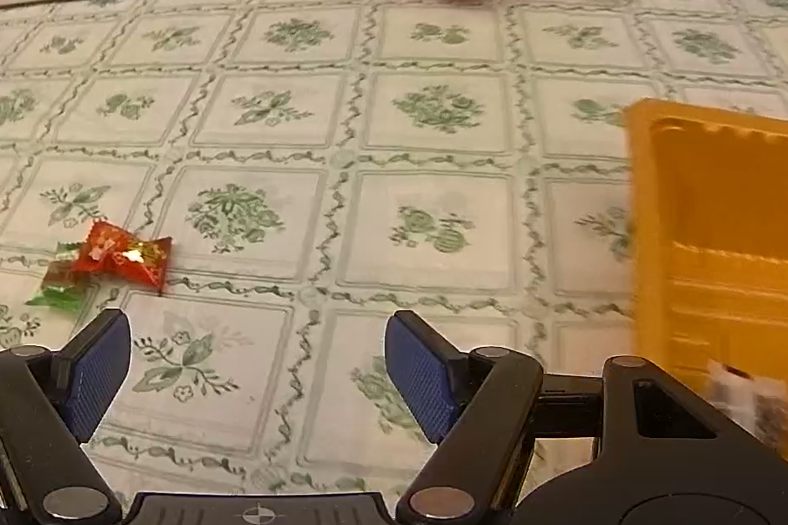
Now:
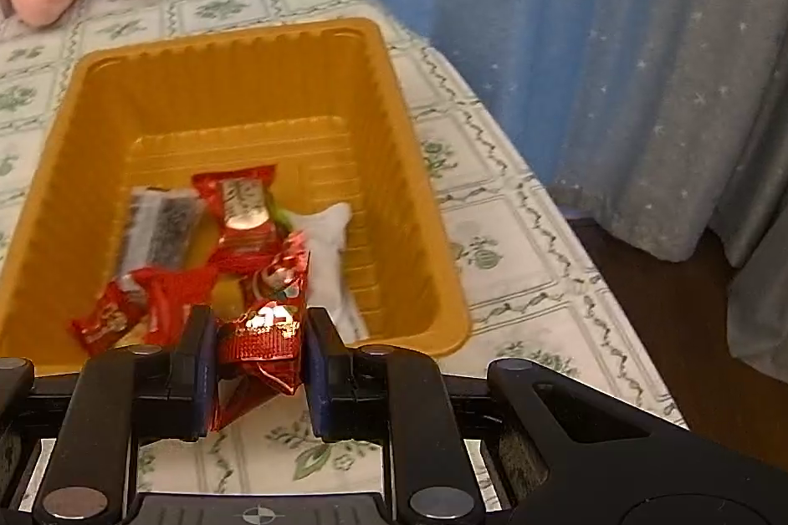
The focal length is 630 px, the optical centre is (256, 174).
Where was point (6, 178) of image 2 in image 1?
[455, 260]
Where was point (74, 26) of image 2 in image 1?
[504, 9]
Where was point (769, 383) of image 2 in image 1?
out of view
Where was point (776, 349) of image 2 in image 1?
out of view
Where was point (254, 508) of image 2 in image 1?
on the gripper
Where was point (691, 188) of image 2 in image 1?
out of view
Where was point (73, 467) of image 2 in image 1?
on the gripper
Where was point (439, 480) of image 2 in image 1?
on the gripper
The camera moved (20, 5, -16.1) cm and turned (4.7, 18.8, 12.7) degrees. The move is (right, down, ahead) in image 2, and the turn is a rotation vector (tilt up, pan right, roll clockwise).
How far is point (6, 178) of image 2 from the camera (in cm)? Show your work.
Same point in image 1: (455, 260)
Lens distortion: too large to triangulate
Estimated depth ≈ 45.8 cm
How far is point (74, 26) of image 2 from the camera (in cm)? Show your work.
Same point in image 1: (504, 9)
Lens distortion: too large to triangulate
Estimated depth ≈ 63.3 cm
